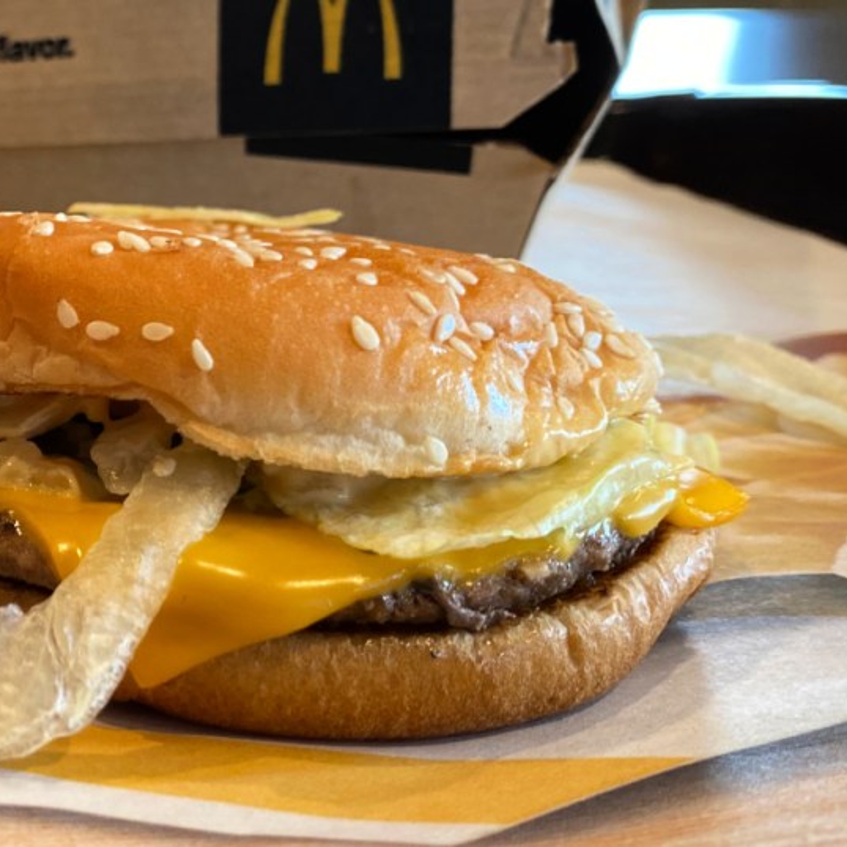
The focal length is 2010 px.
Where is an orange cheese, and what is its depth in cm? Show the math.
Position in the image: (309, 569)
Edges: (63, 575), (740, 504)
Size in the image = sqrt((740 - 63)^2 + (575 - 504)^2) = 681 px
Actual size: about 7.3 cm
Distance from the camera = focal length * actual size / size in the image = 2010 * 7.3 / 681 = 21.5 cm
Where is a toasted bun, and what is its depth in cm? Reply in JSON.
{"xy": [343, 663], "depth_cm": 21.7}
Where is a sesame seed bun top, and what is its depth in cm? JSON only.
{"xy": [241, 336], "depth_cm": 21.7}
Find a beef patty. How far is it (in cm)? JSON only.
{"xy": [7, 554], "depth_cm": 22.2}
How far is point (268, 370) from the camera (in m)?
0.215
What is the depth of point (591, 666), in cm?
22.4
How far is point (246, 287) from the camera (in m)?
0.221
